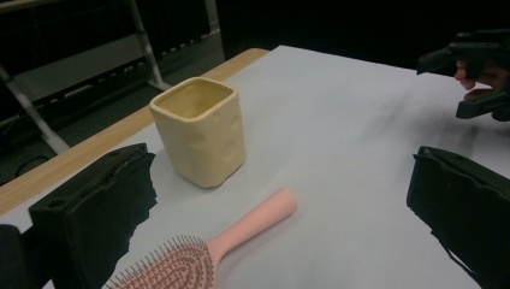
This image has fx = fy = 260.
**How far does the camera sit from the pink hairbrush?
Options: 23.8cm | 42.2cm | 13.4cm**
23.8cm

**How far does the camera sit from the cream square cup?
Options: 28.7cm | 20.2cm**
28.7cm

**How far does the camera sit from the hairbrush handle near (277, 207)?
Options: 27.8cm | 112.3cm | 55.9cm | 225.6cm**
27.8cm

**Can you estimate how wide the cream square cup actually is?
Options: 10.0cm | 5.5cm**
10.0cm

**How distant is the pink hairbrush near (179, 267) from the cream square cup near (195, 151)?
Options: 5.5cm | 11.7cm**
11.7cm

